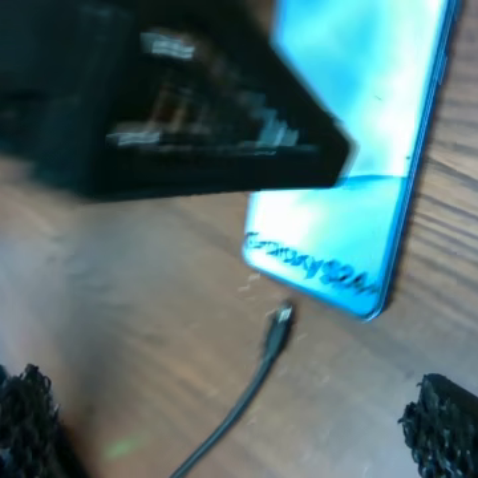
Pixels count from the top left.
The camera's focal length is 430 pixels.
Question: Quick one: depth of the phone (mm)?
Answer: approximately 160 millimetres

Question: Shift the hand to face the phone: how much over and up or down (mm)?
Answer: right 45 millimetres and up 69 millimetres

